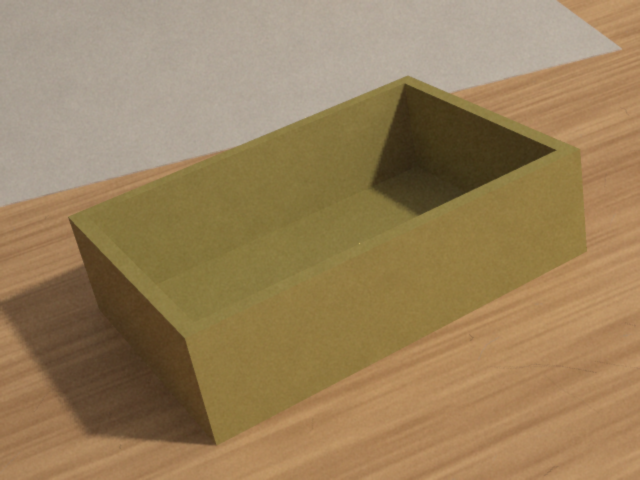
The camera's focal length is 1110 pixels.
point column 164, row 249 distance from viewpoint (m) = 0.43
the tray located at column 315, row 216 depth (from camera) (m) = 0.46
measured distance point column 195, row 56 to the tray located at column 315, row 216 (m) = 0.23
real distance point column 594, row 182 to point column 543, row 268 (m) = 0.07
